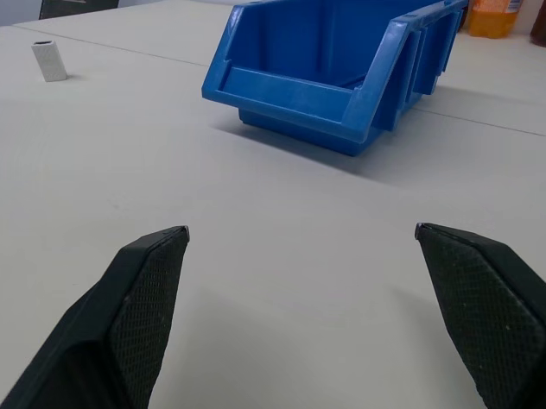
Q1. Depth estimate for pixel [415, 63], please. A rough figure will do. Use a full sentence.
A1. In this image, the depth of pixel [415, 63] is roughly 9 inches.

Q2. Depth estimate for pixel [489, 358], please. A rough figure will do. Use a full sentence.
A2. In this image, the depth of pixel [489, 358] is roughly 3 inches.

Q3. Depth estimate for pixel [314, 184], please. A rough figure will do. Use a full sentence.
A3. In this image, the depth of pixel [314, 184] is roughly 8 inches.

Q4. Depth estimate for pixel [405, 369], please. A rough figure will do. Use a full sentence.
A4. In this image, the depth of pixel [405, 369] is roughly 4 inches.

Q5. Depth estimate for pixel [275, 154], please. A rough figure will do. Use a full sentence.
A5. In this image, the depth of pixel [275, 154] is roughly 9 inches.

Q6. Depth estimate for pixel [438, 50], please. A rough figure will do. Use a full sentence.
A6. In this image, the depth of pixel [438, 50] is roughly 10 inches.

